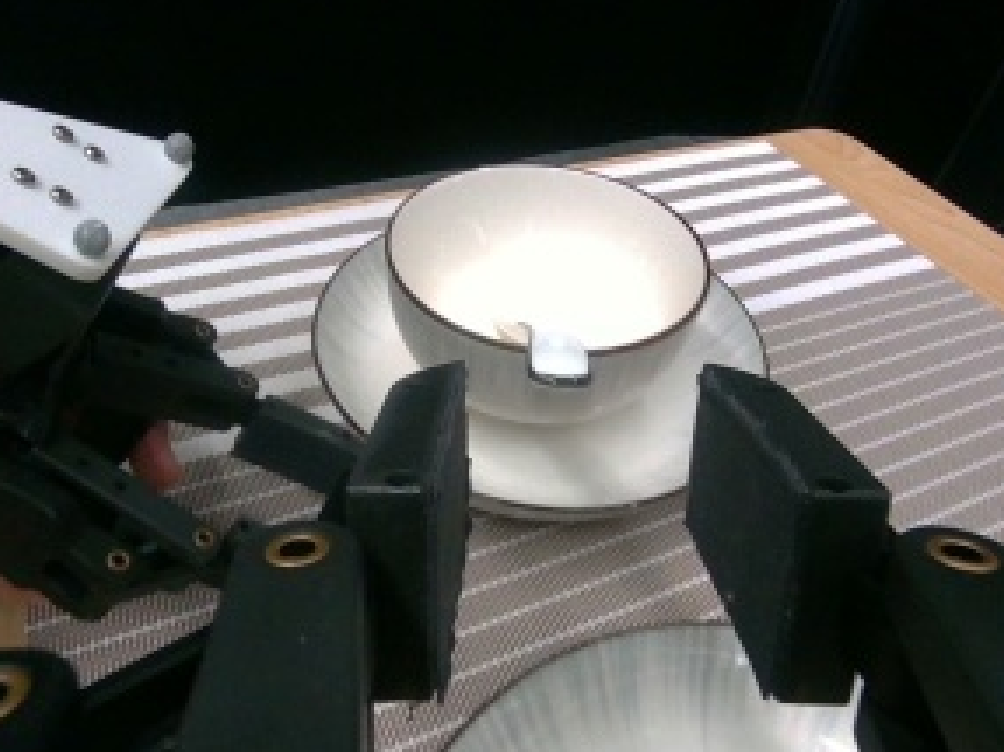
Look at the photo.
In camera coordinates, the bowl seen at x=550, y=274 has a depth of 0.320 m.
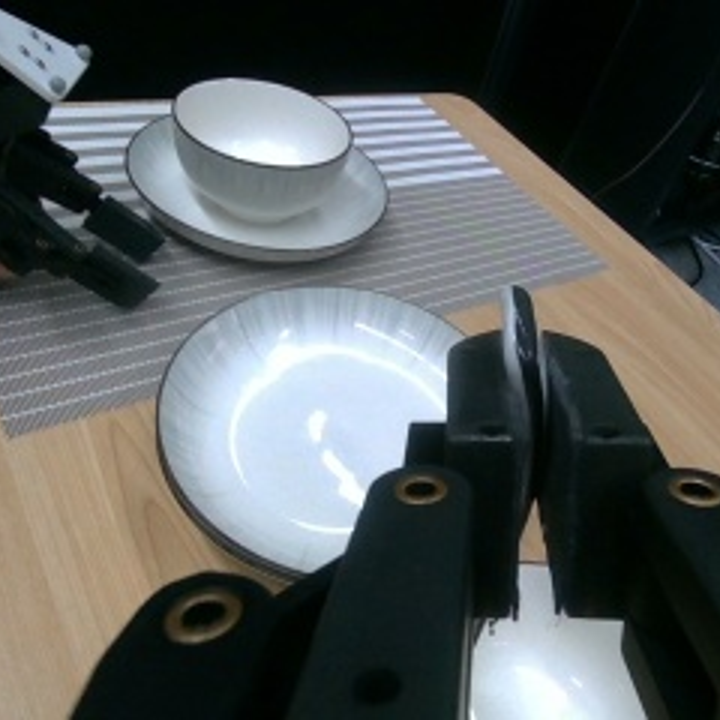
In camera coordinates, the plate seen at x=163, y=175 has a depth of 0.457 m.
